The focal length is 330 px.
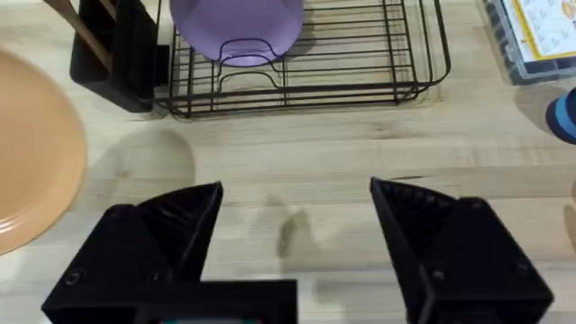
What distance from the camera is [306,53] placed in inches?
20.50

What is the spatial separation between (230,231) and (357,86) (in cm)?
25.5

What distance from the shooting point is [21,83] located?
0.270 metres

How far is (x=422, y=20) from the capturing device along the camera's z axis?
52.8cm

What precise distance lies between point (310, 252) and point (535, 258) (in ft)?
0.969

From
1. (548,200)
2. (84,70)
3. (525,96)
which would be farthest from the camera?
(525,96)

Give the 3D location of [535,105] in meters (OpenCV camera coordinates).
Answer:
(0.358, -0.076, 0.482)

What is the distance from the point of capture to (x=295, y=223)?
1.481 feet

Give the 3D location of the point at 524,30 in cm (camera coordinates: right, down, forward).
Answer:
(33.4, -18.3, 47.3)

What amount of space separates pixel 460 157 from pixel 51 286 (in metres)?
0.592

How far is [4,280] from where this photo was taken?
0.451 meters

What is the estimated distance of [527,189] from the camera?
452mm

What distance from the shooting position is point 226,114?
500 millimetres

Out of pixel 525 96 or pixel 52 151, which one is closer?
pixel 52 151

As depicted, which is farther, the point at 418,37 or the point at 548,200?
the point at 418,37

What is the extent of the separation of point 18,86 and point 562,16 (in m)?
0.666

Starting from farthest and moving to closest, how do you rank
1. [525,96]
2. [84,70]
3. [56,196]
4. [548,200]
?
[525,96] → [548,200] → [84,70] → [56,196]

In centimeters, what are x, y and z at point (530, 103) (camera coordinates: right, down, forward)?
(35.1, -7.9, 48.3)

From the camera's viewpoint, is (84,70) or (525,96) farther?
(525,96)

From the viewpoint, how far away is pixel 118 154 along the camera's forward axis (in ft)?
1.614

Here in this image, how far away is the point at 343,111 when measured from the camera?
1.617 ft

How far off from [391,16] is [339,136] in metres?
0.221

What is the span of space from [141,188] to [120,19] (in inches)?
8.93
